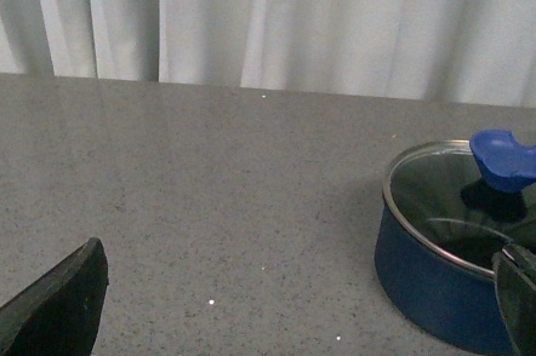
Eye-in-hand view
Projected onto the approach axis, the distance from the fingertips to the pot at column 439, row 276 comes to 17.0 centimeters.
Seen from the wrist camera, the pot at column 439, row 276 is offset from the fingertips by 12.1 centimeters right.
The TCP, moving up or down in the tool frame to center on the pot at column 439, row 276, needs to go 16.9 centimeters down.
